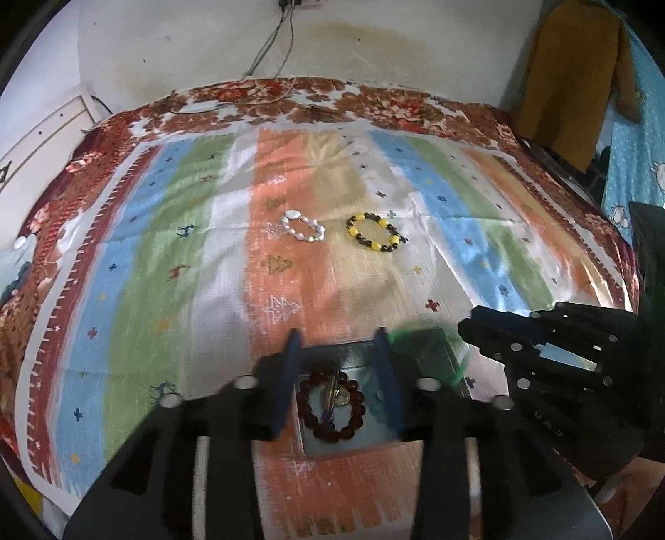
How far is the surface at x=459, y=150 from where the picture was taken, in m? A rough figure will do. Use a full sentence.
From where the picture was taken, the surface at x=459, y=150 is about 0.71 m away.
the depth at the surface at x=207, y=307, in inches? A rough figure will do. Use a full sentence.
The z-distance from the camera to the surface at x=207, y=307 is 11 in.
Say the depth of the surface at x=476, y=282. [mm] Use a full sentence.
Measured from the camera, the surface at x=476, y=282 is 350 mm away.
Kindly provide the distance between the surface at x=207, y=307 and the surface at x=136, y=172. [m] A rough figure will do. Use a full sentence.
Between the surface at x=207, y=307 and the surface at x=136, y=172, the distance is 0.47 m.
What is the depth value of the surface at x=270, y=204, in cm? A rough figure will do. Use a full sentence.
The surface at x=270, y=204 has a depth from the camera of 40 cm.
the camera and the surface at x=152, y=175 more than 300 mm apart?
Yes
